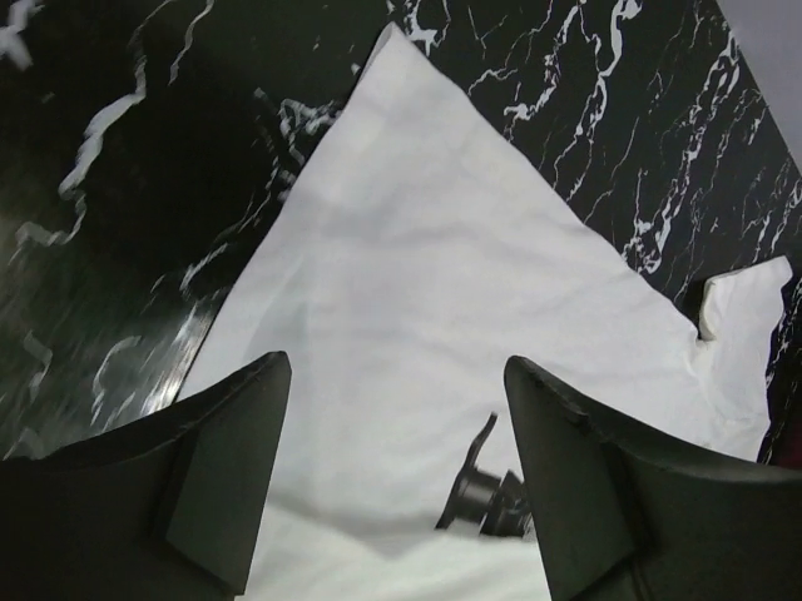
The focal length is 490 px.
The lateral correction needed for the cloth located at (x=421, y=259) is to the right.
Along where the gripper points, the separation between its tips and the cloth located at (x=421, y=259) is 0.124m.
